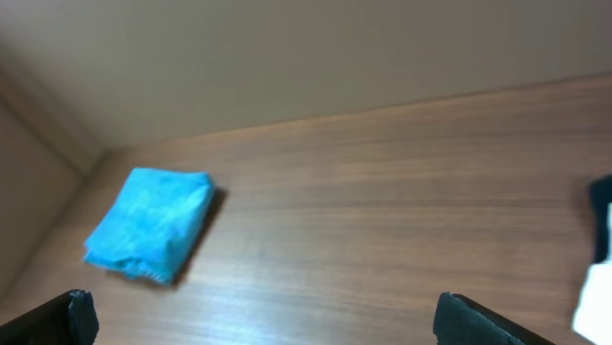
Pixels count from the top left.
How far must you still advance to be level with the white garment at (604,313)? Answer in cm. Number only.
19.8
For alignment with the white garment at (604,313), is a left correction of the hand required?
No
